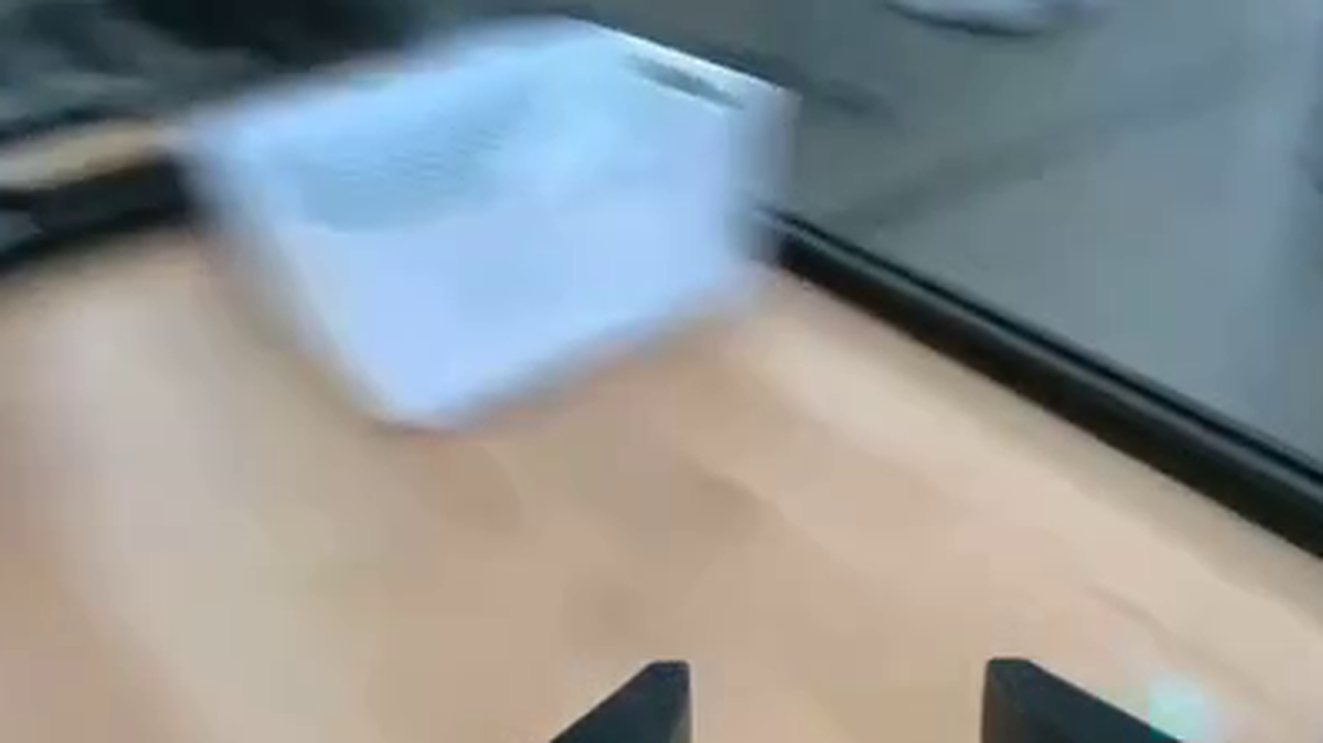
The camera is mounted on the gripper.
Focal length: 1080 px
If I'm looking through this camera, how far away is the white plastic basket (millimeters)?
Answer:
around 360 millimeters
